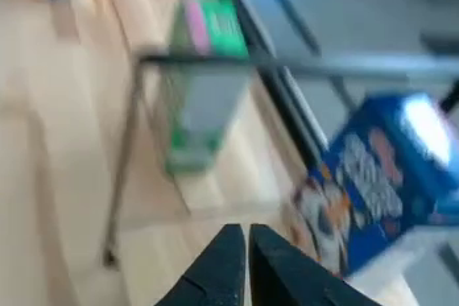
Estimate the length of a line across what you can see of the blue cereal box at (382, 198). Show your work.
Real size ≈ 7.6 cm
Endpoints: (339, 133), (418, 251)
Size in the image = √((418 − 339)² + (251 − 133)²) = 142 px
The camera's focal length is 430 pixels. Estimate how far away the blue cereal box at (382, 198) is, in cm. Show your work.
Depth = focal length × real size / size in the image = 430 × 7.6 / 142 = 23.0 cm
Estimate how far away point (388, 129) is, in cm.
21.3
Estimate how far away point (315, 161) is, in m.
0.404
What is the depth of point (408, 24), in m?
2.671
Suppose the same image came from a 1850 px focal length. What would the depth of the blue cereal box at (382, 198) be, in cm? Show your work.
Depth = focal length × real size / size in the image = 1850 × 7.6 / 142 = 99.0 cm
